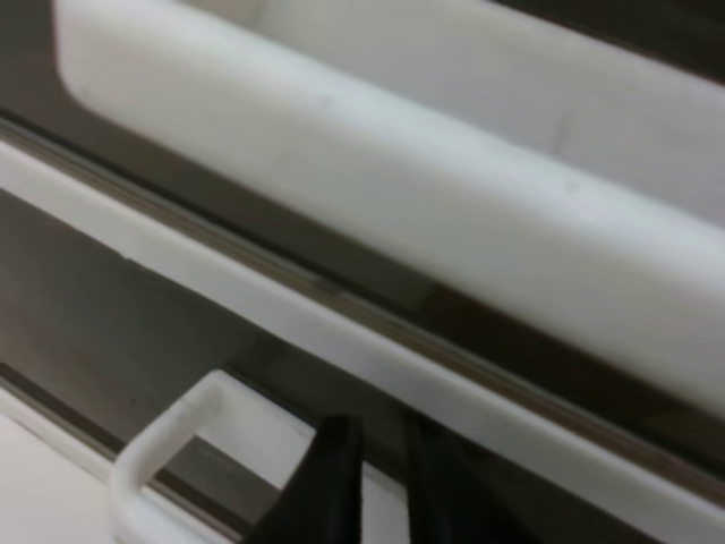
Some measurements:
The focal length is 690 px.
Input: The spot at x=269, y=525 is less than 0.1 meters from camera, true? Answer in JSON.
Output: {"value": true}
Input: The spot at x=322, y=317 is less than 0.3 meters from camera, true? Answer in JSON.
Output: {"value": true}
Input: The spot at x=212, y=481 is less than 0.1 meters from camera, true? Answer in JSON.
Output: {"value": false}
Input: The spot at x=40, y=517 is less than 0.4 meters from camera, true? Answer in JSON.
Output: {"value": true}
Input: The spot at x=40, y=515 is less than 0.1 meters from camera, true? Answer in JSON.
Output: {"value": false}
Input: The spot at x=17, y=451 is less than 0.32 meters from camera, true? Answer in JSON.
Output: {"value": true}
